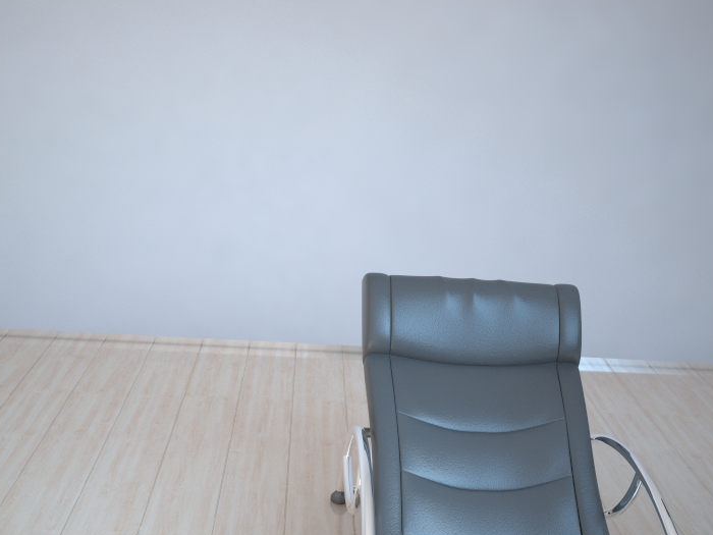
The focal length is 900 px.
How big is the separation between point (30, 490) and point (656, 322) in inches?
130

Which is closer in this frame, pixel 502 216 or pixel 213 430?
pixel 213 430

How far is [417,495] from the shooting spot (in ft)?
8.45

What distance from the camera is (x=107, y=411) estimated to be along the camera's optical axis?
4.04 m

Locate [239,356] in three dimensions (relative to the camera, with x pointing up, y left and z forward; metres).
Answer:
(-0.46, 0.61, 4.76)

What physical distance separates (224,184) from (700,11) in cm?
256

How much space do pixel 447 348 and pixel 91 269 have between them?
2.45 m

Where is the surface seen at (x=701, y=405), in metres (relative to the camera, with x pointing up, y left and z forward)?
(-0.71, -1.78, 4.54)

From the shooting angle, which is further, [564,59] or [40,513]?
[564,59]

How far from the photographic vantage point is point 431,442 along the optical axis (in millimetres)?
2706

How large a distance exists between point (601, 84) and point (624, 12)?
14.3 inches

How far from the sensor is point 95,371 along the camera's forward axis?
4.45m

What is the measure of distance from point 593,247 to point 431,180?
0.96 m

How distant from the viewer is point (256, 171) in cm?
462

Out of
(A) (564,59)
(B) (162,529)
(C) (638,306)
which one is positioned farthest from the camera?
(C) (638,306)

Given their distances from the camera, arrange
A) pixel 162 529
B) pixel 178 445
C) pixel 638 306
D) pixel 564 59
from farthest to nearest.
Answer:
1. pixel 638 306
2. pixel 564 59
3. pixel 178 445
4. pixel 162 529

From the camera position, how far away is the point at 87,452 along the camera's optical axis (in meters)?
3.67

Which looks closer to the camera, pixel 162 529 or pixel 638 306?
pixel 162 529

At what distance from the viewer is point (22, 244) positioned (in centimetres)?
468

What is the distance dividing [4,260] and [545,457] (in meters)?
3.14

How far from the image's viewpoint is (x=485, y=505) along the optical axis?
2.61m

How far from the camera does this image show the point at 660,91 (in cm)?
459

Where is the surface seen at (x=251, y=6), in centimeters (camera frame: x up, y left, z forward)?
(125, 50, 440)
